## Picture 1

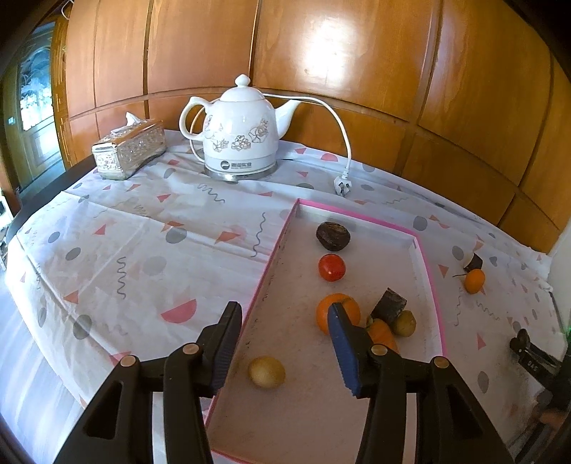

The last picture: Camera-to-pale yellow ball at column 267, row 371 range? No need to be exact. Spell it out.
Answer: five inches
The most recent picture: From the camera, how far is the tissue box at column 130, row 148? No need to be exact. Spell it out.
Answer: fourteen inches
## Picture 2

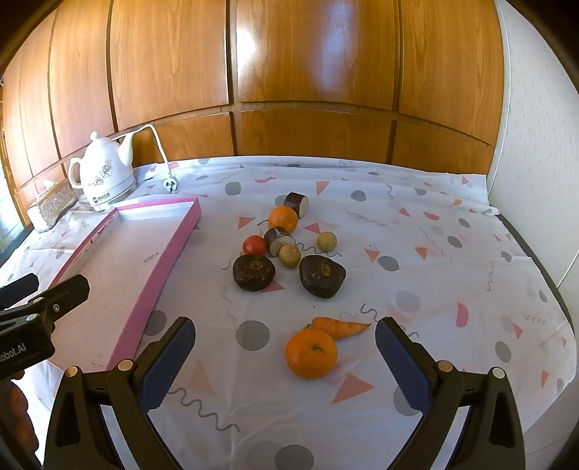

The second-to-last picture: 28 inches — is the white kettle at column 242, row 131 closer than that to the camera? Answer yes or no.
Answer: yes
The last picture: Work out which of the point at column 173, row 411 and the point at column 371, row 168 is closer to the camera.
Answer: the point at column 173, row 411
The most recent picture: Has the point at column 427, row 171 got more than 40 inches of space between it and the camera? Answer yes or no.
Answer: no
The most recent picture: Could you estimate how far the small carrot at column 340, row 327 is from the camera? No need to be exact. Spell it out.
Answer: seven inches
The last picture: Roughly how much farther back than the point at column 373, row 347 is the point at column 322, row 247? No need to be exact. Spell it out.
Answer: four inches
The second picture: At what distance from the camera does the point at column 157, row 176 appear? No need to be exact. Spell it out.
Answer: twenty inches
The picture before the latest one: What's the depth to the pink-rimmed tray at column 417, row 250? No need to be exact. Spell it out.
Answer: ten inches
